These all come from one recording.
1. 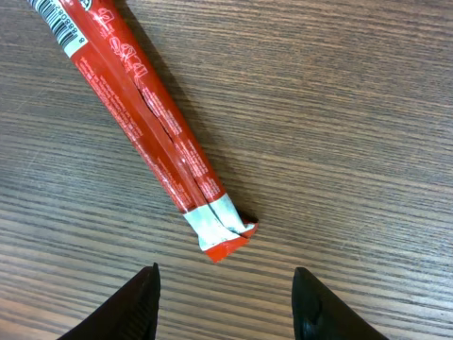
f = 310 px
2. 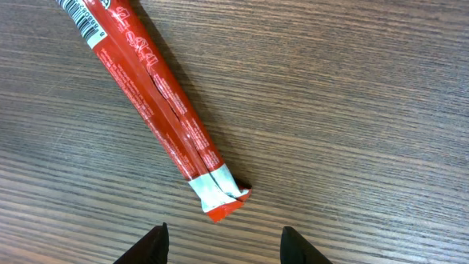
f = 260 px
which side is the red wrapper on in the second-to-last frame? Left
